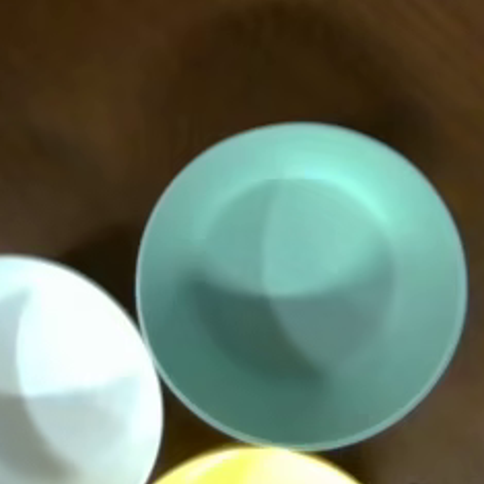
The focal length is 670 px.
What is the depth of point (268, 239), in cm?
29.1
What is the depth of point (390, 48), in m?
0.279
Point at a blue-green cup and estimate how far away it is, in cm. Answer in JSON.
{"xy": [303, 266], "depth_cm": 29.1}
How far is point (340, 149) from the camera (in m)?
0.250
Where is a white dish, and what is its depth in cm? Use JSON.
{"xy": [15, 410], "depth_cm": 31.1}
